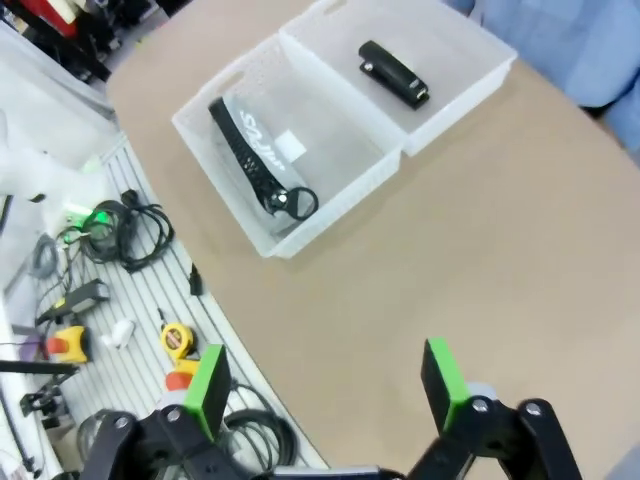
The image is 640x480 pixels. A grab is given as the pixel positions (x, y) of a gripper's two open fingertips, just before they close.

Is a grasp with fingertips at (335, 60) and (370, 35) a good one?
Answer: No

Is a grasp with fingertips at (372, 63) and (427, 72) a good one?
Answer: No

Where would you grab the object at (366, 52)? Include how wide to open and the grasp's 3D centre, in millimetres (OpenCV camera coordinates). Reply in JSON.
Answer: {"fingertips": [[375, 91], [410, 64]], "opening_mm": 73, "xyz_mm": [106, -246, 480]}

